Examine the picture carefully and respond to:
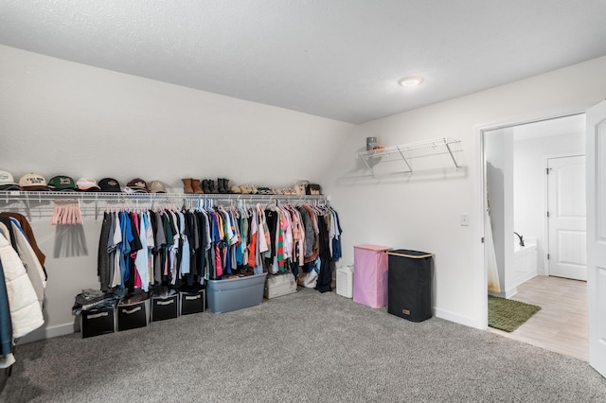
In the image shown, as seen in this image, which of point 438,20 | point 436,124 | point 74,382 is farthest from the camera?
point 436,124

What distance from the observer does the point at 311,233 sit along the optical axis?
14.0 ft

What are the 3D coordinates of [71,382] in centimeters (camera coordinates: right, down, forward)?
(-171, 134, 223)

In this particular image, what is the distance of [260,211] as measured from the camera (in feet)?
13.0

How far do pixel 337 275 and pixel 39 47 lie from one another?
389cm

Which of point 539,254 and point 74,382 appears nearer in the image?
point 74,382

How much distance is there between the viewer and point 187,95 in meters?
3.05

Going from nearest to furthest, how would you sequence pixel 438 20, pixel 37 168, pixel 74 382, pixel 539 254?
pixel 438 20 < pixel 74 382 < pixel 37 168 < pixel 539 254

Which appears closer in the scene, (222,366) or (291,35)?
(291,35)

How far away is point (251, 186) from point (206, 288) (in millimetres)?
1439

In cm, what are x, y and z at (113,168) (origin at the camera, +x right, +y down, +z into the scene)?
(-208, -36, 330)

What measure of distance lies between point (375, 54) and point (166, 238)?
8.88ft

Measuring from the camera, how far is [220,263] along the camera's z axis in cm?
357

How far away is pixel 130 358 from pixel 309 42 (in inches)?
115

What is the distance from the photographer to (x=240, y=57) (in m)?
2.37

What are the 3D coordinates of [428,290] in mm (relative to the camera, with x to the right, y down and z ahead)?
(1387, 989, 3342)

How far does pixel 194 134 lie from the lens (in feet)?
11.4

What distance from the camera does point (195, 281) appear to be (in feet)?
11.9

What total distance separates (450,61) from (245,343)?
119 inches

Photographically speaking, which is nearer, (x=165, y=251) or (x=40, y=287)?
(x=40, y=287)

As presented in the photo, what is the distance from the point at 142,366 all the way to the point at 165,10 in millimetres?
2595

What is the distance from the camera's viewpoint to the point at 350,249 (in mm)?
4621

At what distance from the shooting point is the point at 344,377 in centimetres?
227
